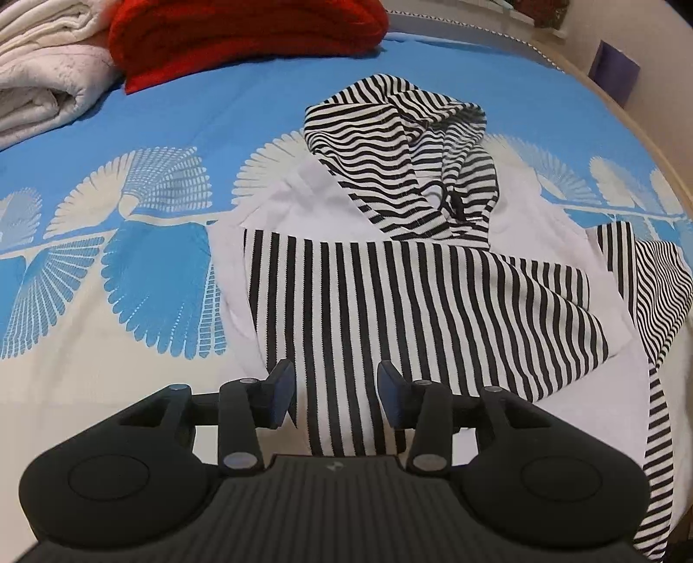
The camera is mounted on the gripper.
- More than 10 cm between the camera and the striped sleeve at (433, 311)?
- yes
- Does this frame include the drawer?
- no
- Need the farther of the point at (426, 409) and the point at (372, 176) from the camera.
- the point at (372, 176)
